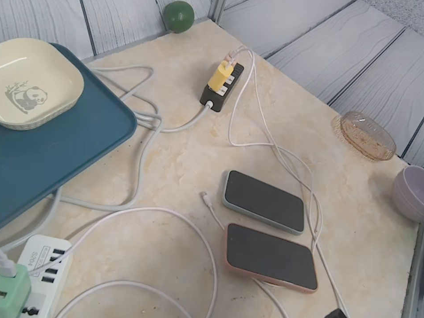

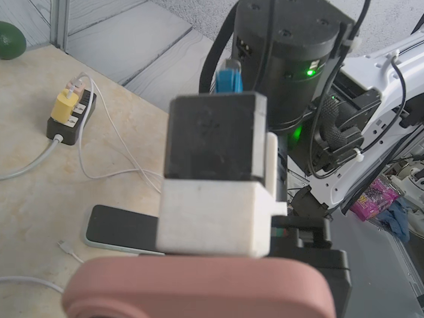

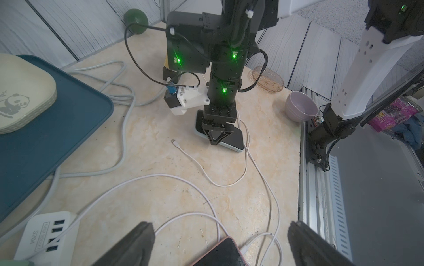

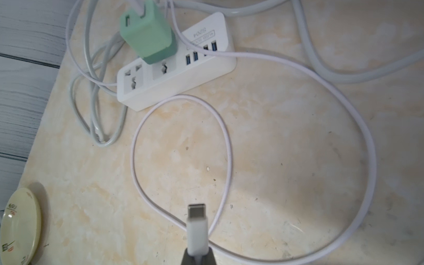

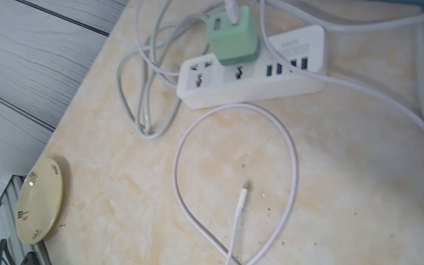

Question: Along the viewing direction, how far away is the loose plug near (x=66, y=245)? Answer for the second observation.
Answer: 34.6 cm

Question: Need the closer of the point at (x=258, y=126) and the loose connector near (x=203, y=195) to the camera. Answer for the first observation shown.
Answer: the loose connector near (x=203, y=195)

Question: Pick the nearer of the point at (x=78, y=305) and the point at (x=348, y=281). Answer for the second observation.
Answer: the point at (x=78, y=305)

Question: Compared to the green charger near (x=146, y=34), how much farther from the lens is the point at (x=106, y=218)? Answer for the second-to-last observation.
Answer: 6.2 cm

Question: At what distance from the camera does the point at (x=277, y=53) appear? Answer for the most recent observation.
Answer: 25.9 cm

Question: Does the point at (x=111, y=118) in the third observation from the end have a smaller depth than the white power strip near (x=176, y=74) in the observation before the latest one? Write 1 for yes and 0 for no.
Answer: 0

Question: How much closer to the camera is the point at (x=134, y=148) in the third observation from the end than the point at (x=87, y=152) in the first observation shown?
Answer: 9.9 cm

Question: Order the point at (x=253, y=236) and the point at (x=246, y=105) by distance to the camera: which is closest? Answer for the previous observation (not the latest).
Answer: the point at (x=253, y=236)

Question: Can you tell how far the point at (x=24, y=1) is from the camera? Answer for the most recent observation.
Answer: 41.9 cm

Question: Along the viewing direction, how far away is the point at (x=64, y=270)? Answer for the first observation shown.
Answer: 31.4 cm

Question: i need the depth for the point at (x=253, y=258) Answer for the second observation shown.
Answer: 6.5 cm

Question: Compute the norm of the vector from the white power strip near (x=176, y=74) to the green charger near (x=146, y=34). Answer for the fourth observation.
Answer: 4.4 cm

